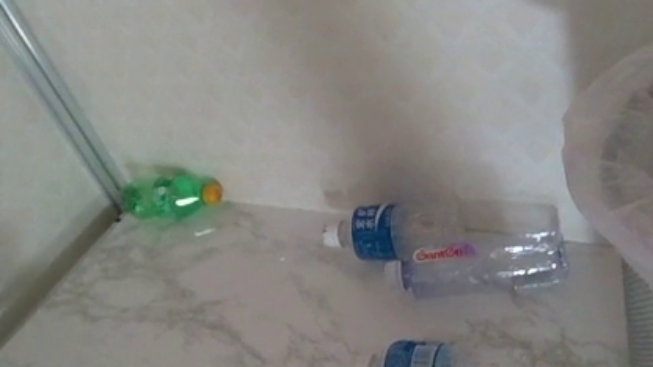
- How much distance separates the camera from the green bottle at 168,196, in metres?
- About 0.894 m.
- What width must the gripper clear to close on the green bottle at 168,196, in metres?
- About 0.064 m.
